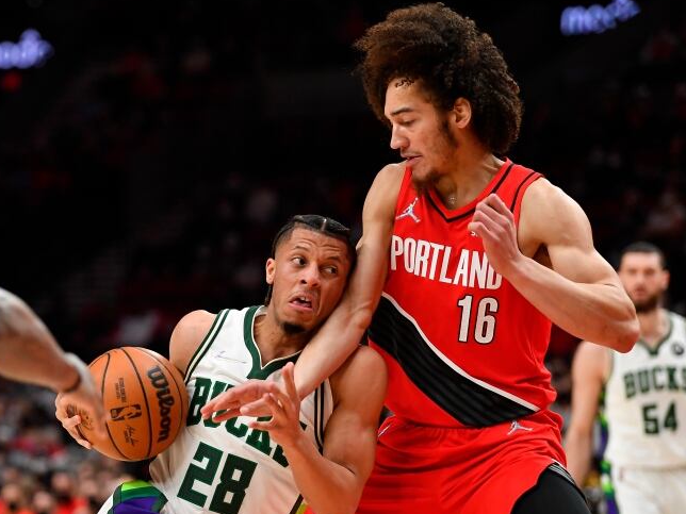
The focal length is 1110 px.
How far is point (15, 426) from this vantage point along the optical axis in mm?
13739

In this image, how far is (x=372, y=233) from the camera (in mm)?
4462

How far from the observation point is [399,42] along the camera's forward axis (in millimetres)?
4450

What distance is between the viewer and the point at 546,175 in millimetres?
13818

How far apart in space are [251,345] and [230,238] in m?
11.5

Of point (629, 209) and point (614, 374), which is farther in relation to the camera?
point (629, 209)

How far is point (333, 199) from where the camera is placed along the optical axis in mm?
15502

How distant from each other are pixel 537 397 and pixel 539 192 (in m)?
0.78

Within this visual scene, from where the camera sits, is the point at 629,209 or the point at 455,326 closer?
the point at 455,326

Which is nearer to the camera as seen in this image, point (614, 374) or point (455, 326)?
point (455, 326)

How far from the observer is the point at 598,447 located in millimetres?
9259

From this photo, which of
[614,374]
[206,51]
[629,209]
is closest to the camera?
[614,374]

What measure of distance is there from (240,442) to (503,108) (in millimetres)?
1680

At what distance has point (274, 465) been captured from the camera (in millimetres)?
4179

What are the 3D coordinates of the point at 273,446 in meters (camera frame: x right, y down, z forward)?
(-0.26, 0.72, 4.18)

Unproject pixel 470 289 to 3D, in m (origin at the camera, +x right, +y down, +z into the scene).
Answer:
(0.48, 0.12, 4.19)

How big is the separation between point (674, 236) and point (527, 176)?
24.3 feet

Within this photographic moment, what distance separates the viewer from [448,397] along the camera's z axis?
13.8 feet

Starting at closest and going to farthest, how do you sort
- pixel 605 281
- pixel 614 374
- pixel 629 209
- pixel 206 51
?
1. pixel 605 281
2. pixel 614 374
3. pixel 629 209
4. pixel 206 51

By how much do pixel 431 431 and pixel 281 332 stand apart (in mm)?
701

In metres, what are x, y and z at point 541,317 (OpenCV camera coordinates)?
(0.76, 0.23, 4.25)

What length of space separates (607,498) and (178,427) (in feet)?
13.4

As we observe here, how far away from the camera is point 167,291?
1562 centimetres
